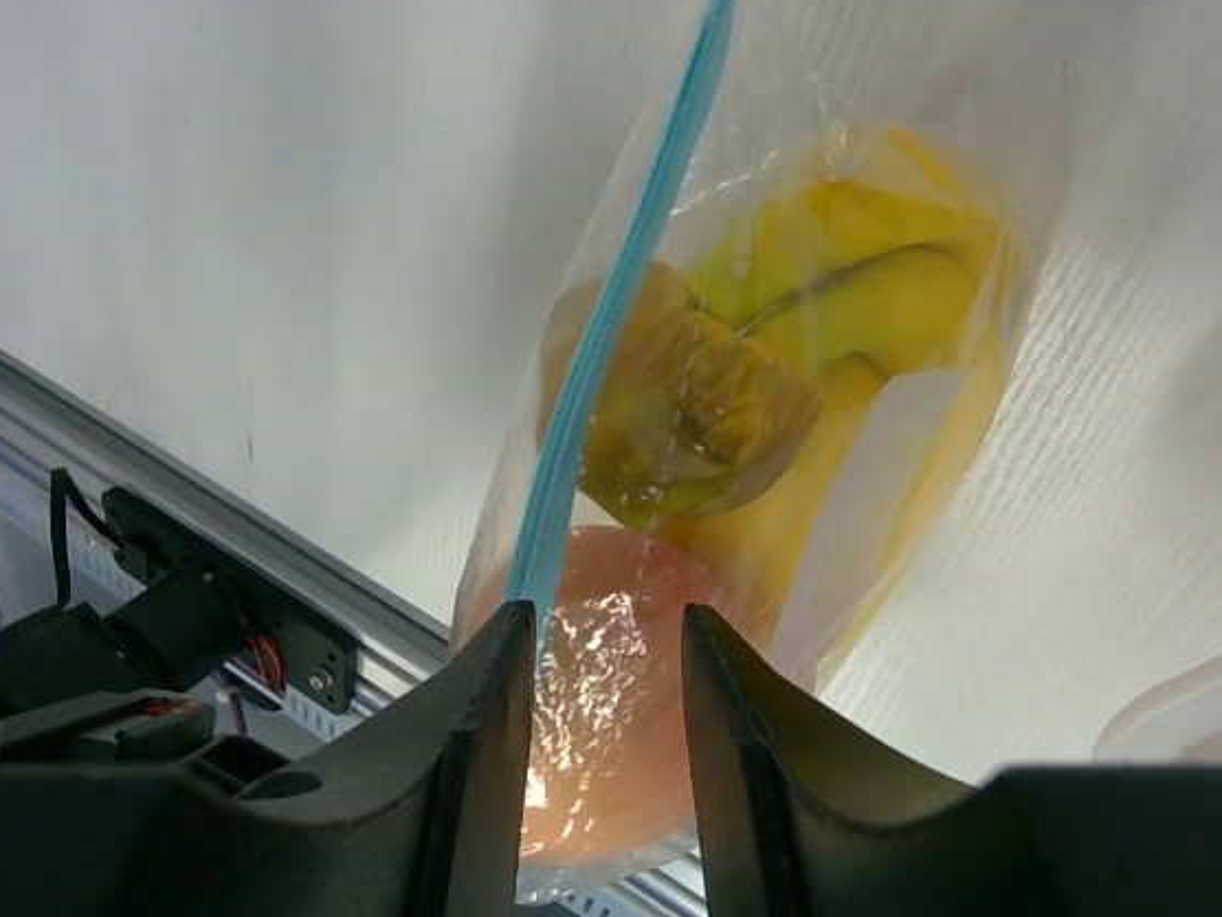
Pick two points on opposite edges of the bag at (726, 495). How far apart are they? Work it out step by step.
True size: about 21.3 cm
Edges: (592, 886), (859, 112)
Size in pixels = sqrt((859 - 592)^2 + (886 - 112)^2) = 819 px
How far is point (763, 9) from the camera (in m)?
0.234
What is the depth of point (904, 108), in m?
0.231
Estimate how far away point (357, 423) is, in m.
0.400
